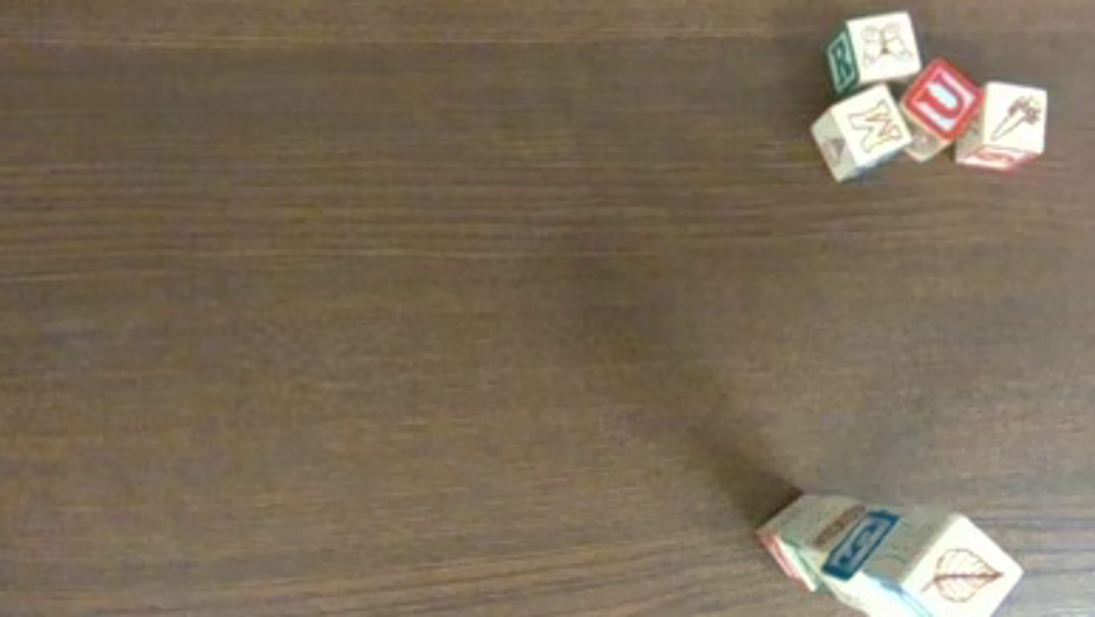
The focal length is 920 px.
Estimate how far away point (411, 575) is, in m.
0.42
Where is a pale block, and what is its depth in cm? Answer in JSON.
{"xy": [861, 128], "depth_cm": 42.0}
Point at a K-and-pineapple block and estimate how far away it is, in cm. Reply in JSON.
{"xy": [872, 52], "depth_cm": 42.3}
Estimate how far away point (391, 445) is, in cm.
41.9
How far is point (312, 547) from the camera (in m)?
0.41
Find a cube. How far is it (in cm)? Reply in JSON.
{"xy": [1005, 140], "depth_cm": 42.6}
